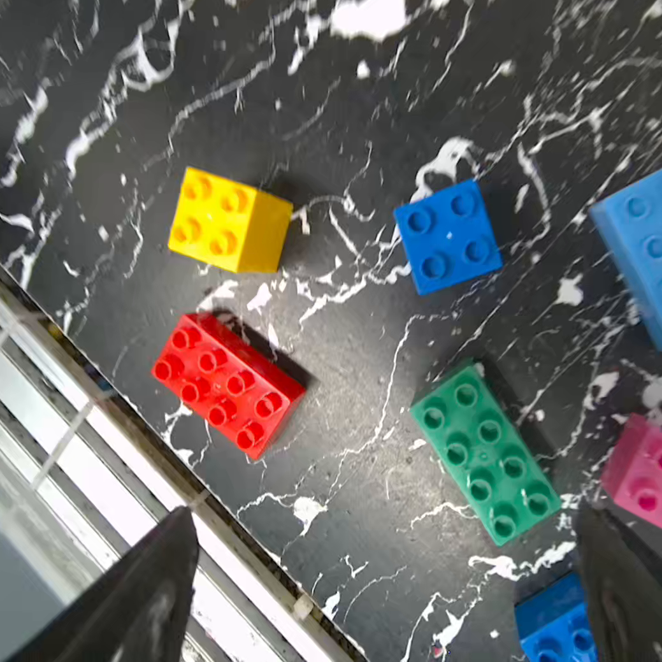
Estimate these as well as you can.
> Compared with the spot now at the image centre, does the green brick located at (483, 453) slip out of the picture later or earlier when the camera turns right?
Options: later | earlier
later
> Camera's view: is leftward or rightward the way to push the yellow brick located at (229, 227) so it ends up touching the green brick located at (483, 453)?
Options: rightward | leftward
rightward
